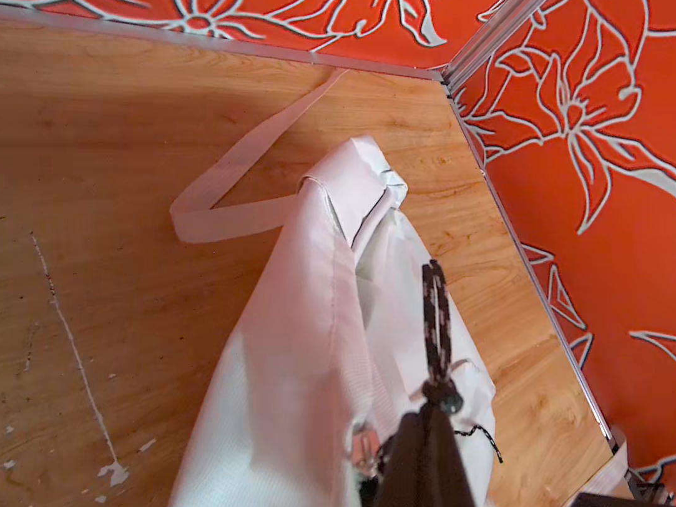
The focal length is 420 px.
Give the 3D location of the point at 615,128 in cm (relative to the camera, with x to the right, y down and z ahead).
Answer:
(41.8, -17.3, 55.0)

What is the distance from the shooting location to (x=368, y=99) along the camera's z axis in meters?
0.599

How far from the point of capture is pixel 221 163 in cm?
45.4

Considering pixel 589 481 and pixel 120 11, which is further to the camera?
pixel 589 481

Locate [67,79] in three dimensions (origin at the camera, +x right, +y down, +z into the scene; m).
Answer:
(-0.234, -0.147, 0.412)

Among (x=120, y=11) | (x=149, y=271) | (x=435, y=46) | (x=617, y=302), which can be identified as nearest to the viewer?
(x=149, y=271)

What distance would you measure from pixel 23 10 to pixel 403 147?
0.422m

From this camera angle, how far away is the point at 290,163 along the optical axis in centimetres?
49.2

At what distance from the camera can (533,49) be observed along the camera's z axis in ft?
2.069

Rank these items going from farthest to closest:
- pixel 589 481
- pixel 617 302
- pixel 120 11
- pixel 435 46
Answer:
pixel 435 46, pixel 617 302, pixel 589 481, pixel 120 11

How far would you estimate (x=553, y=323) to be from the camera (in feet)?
2.085

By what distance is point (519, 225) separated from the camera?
2.363 feet

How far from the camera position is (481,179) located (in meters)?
0.663

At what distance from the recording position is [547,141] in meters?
0.645

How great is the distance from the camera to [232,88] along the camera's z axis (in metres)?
0.492

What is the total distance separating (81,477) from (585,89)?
70.2cm

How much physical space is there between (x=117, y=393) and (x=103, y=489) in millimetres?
55

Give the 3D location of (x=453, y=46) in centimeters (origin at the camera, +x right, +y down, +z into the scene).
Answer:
(20.9, -34.9, 69.8)

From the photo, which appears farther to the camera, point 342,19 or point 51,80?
point 342,19

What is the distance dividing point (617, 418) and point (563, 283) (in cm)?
21.5

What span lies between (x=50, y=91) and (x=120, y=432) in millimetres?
269

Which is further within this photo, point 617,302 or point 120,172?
point 617,302
